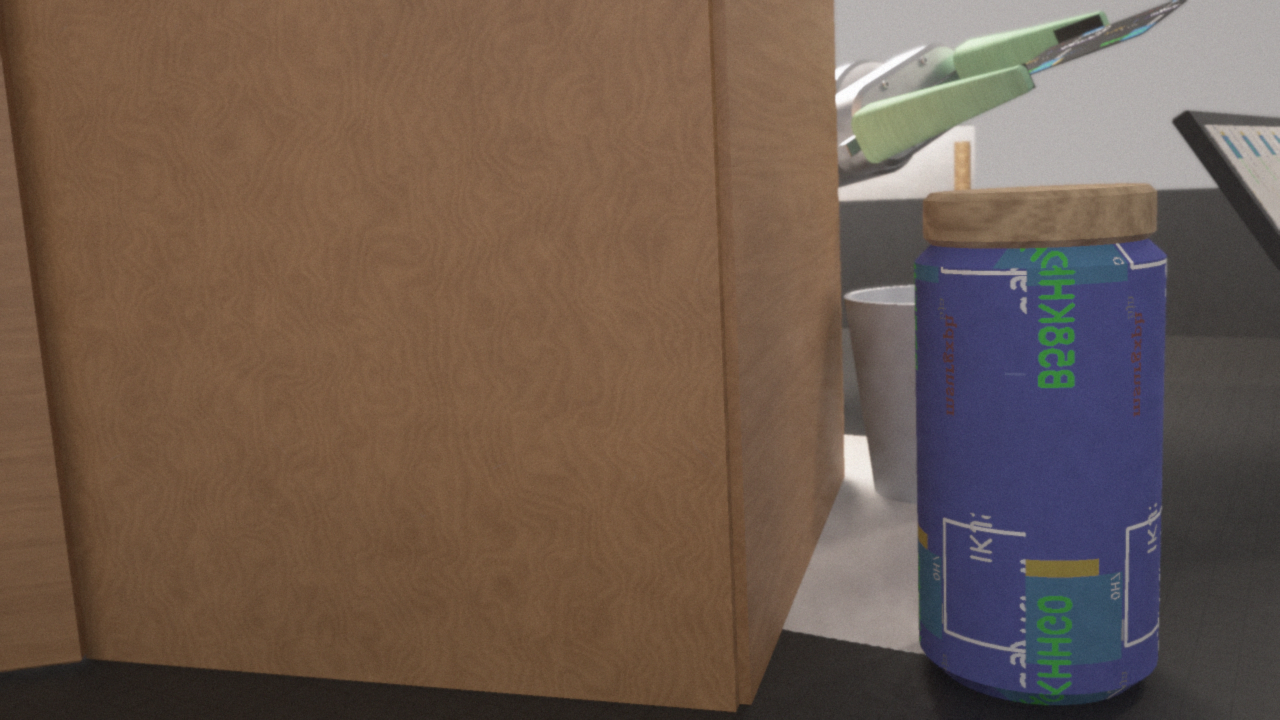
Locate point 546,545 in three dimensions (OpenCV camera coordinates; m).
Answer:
(-0.028, 0.055, 0.341)

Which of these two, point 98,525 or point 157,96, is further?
point 98,525

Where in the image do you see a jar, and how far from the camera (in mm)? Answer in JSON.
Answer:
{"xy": [1040, 438], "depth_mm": 310}

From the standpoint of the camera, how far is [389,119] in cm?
33.3

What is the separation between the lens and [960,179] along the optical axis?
196.5 centimetres

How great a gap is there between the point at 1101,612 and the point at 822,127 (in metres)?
0.255

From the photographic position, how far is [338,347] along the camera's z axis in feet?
1.147

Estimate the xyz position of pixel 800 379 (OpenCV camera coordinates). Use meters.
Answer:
(0.061, 0.007, 0.435)

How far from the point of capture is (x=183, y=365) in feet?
1.201

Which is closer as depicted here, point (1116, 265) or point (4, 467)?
point (1116, 265)

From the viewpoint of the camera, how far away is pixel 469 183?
1.079 feet

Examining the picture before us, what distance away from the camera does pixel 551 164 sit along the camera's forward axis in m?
0.321

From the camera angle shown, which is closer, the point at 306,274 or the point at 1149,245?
the point at 1149,245

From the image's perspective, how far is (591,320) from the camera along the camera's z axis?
326mm

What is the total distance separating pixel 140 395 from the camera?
0.372 meters

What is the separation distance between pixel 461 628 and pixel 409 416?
2.65 inches

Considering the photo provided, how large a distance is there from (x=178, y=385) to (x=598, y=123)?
16.3 centimetres

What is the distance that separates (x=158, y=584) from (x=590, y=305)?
18.1 cm
